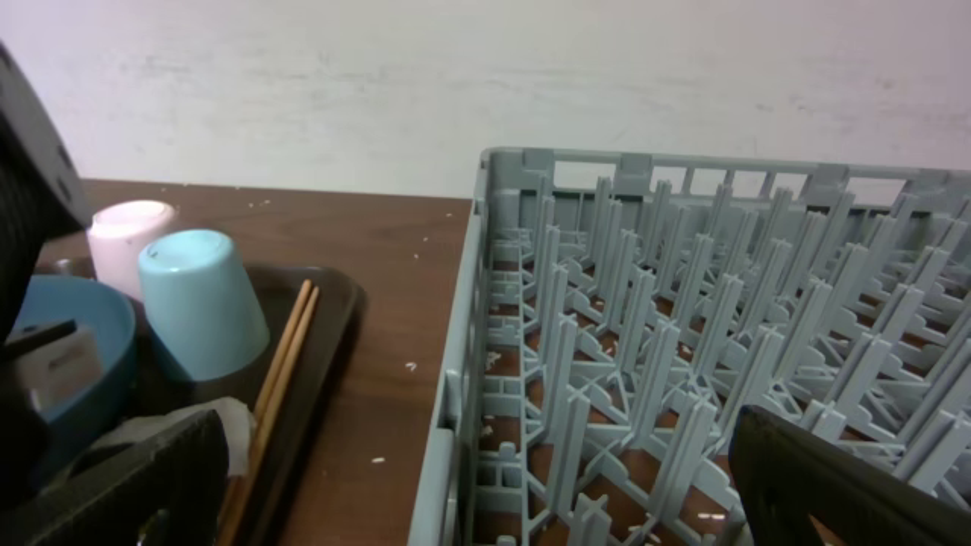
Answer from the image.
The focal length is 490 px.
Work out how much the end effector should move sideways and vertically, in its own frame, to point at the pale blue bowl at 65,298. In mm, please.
left 289 millimeters, down 86 millimeters
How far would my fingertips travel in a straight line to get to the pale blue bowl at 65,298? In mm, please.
approximately 377 millimeters
